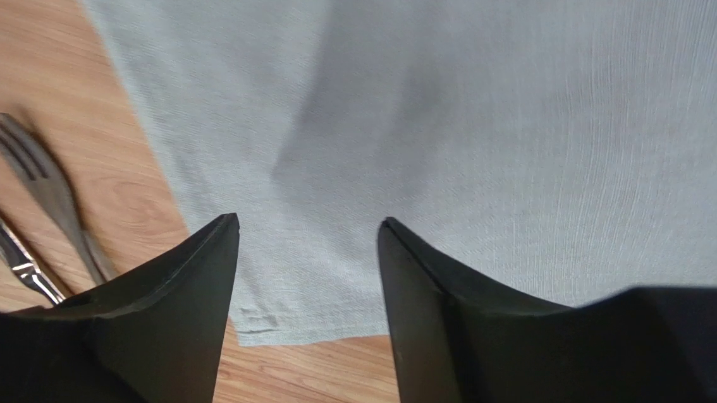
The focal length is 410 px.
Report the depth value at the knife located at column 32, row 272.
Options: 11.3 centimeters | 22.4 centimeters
22.4 centimeters

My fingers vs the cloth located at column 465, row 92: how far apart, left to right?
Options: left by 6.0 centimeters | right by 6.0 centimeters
right by 6.0 centimeters

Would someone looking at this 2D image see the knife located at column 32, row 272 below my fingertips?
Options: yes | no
yes

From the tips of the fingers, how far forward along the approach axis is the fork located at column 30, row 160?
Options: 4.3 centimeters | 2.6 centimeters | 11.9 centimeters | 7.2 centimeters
4.3 centimeters

